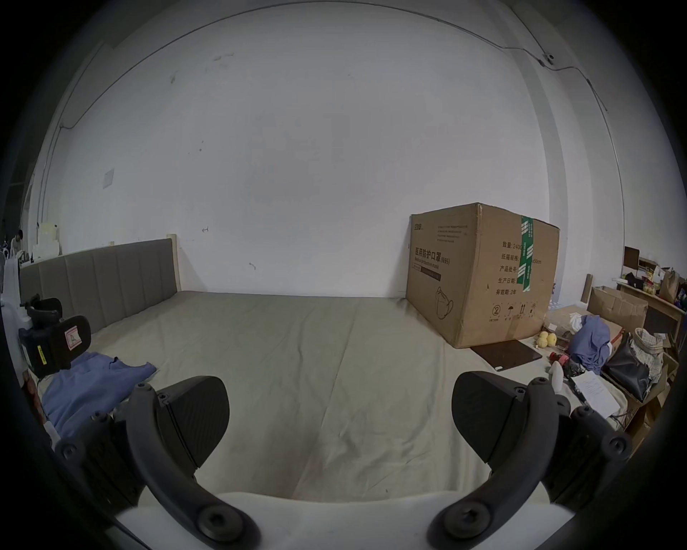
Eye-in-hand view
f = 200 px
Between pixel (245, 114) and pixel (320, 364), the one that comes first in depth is pixel (320, 364).
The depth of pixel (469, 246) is 57 cm.
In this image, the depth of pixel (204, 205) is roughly 102 cm.
